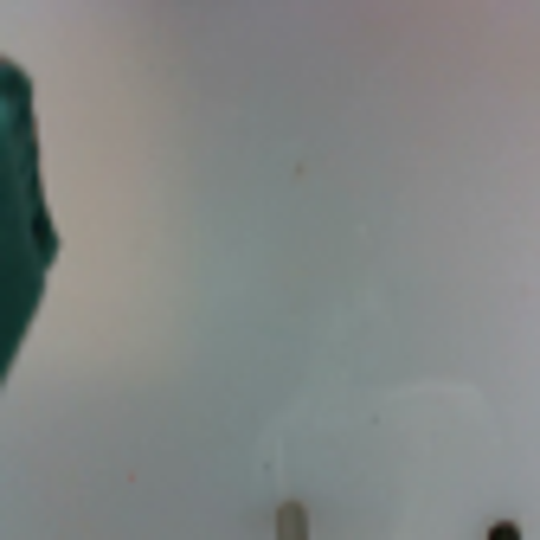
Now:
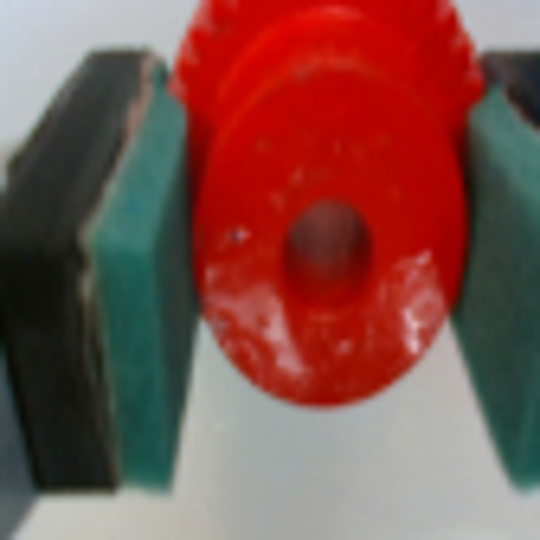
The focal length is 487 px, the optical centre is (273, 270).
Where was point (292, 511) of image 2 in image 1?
out of view
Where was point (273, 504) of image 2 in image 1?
out of view
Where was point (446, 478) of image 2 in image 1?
out of view
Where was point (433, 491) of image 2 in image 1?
out of view
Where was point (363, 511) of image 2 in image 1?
out of view
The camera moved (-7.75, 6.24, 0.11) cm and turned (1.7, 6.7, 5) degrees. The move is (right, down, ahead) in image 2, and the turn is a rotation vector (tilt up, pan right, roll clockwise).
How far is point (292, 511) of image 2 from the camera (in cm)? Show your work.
Match in image 1: out of view, so can't triangulate
Estimated depth ≈ 29.6 cm
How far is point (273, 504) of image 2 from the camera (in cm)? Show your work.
Match in image 1: out of view, so can't triangulate
Estimated depth ≈ 29.4 cm
